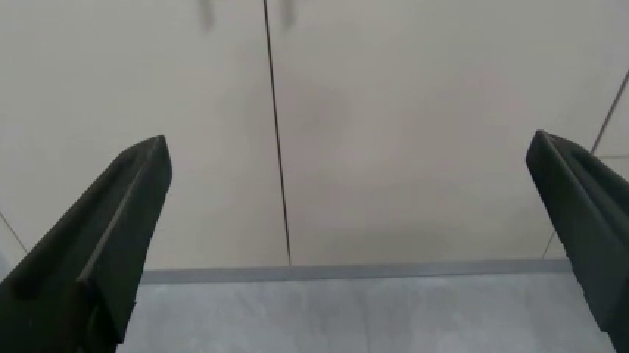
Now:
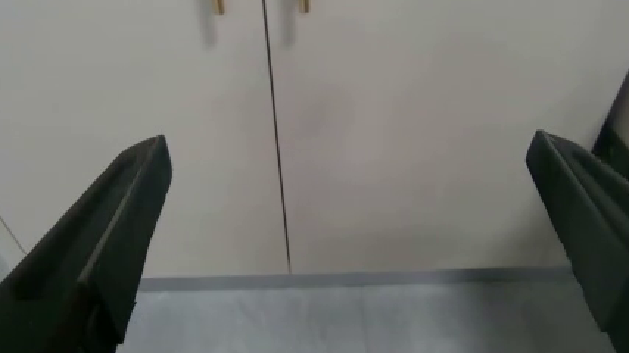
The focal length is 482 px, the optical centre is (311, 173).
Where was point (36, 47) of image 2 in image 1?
[30, 36]
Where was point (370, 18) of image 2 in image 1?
[371, 5]
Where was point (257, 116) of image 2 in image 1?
[256, 106]
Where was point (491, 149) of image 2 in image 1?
[494, 139]
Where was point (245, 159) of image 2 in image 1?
[244, 150]
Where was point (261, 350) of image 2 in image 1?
[261, 343]
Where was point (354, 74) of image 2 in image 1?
[355, 62]
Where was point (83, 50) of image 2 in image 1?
[78, 39]
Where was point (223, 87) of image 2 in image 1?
[221, 76]
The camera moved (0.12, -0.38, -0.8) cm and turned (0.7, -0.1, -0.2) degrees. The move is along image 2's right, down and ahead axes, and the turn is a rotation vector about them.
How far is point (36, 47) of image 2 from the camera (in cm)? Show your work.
In image 1: (30, 36)
Lens distortion: small
Corrected for the turn = (30, 36) rotated by (-0.7, 0.1, 0.2) degrees = (33, 42)
Parallax in y = 42 - 47 = -5 px, too small to triangulate
Depth by eye ≈ 49.9 cm
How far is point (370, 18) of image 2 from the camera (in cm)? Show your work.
In image 1: (371, 5)
Lens distortion: small
Corrected for the turn = (371, 5) rotated by (-0.7, 0.1, 0.2) degrees = (372, 12)
Parallax in y = 12 - 18 = -6 px, too small to triangulate
Depth by eye ≈ 48.1 cm
